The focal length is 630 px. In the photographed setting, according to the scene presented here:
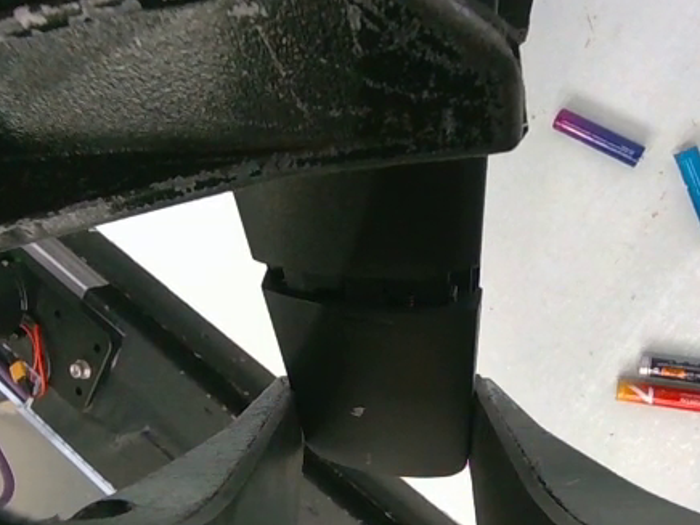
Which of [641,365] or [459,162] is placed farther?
[641,365]

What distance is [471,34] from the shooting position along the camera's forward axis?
0.068 meters

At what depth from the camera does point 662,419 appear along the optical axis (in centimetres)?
29.6

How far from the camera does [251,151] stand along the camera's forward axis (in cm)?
7.8

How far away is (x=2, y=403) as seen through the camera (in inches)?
19.79

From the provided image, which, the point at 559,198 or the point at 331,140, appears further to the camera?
the point at 559,198

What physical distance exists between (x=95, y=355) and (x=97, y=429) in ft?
0.197

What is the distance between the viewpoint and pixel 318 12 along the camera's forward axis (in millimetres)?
67

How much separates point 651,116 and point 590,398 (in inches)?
5.51

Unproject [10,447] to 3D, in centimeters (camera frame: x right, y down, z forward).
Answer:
(-27.2, 14.9, 50.8)

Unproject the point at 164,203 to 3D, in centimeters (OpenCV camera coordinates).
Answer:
(-2.3, -0.7, 8.3)

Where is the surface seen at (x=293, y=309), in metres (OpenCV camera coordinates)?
(-0.010, 0.009, 0.117)

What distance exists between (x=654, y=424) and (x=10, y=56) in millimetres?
311

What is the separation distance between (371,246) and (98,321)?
382 millimetres

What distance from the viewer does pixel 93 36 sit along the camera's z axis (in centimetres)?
7.0

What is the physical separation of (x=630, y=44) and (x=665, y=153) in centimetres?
5.2

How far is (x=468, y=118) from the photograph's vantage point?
0.239 feet

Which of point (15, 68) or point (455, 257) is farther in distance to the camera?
point (455, 257)

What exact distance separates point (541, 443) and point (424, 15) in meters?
0.069

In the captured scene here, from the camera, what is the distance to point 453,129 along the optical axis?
74 mm

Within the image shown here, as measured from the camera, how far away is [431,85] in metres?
0.071

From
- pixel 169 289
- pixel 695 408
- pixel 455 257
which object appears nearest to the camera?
pixel 455 257

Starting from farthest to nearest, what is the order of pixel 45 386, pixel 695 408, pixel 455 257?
1. pixel 45 386
2. pixel 695 408
3. pixel 455 257
